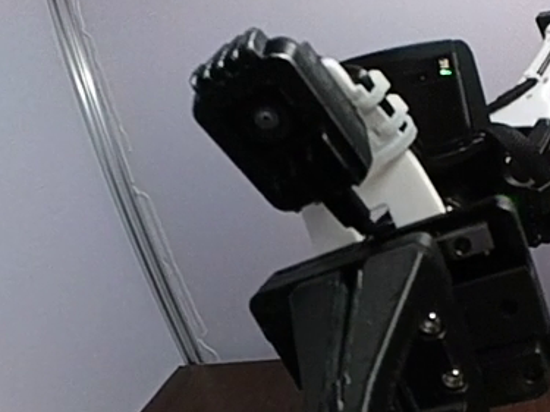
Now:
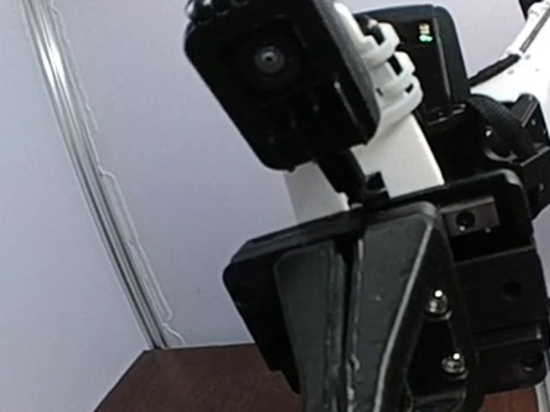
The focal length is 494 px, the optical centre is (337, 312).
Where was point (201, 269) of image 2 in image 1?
[236, 285]
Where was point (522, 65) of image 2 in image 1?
[540, 88]
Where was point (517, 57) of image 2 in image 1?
[534, 81]
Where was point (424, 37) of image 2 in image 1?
[444, 71]
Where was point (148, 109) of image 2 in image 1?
[181, 130]
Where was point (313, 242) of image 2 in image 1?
moved
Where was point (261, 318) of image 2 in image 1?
moved
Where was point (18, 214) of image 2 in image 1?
[55, 233]
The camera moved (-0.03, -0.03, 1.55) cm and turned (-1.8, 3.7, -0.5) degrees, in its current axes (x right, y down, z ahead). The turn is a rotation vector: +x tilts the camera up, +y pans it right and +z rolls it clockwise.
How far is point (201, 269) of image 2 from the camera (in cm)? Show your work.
Same point in image 1: (236, 285)
Lens distortion: small
Corrected for the turn = (236, 285) rotated by (1.8, -3.7, 0.5) degrees = (202, 268)
Shift in x = 202 - 201 = 1 px, too small to triangulate
Estimated depth ≈ 87.3 cm
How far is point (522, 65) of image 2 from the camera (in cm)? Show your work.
Same point in image 1: (540, 88)
Lens distortion: too large to triangulate
Estimated depth ≈ 29.0 cm
